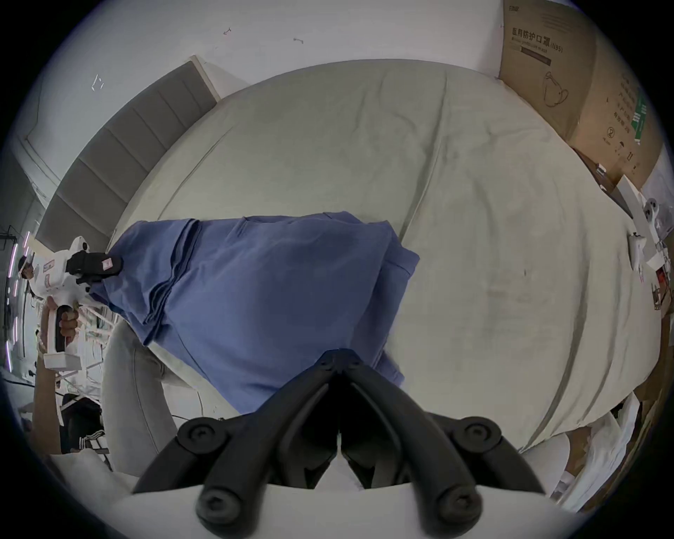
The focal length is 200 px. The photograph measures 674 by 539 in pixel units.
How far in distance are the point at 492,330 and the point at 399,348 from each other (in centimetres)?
8.4

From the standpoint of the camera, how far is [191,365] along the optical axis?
166mm

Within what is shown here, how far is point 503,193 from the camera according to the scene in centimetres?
17.4

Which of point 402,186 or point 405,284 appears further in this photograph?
point 402,186

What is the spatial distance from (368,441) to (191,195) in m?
0.42

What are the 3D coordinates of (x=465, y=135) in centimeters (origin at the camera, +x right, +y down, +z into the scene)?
(20.1, -21.1, 22.2)

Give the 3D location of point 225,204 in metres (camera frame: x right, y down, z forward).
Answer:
(-0.163, -0.096, 0.252)

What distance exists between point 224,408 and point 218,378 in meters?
0.05

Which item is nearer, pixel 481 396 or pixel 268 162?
pixel 481 396

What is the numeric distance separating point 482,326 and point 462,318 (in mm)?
21

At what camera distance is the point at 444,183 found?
193 millimetres

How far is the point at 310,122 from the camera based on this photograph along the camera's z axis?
0.981ft

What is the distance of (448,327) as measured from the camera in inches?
5.53

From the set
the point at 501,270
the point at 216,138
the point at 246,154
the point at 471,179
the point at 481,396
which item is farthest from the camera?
the point at 216,138

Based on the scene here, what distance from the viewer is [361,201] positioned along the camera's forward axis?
20.2cm

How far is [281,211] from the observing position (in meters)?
0.22

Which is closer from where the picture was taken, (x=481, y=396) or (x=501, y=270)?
(x=481, y=396)

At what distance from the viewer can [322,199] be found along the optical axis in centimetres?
21.4

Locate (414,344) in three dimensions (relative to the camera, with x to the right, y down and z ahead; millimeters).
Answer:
(61, 59, 142)

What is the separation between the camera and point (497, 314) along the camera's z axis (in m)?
0.13

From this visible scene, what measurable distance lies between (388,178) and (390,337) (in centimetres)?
16.9

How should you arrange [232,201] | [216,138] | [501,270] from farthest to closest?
1. [216,138]
2. [232,201]
3. [501,270]

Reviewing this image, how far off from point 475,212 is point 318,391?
214 millimetres
